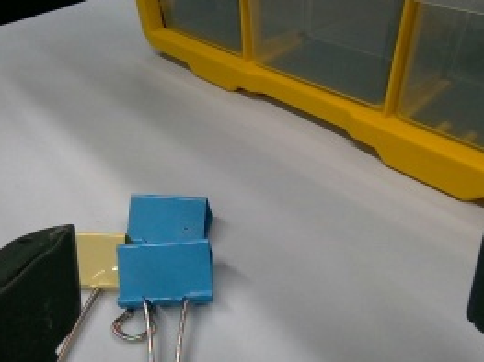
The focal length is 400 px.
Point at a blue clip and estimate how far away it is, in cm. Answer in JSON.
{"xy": [170, 219], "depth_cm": 20.4}
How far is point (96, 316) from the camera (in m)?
0.184
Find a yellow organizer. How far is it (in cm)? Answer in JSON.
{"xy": [264, 39], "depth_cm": 27.9}
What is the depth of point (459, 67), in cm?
19.1
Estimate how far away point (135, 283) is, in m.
0.175
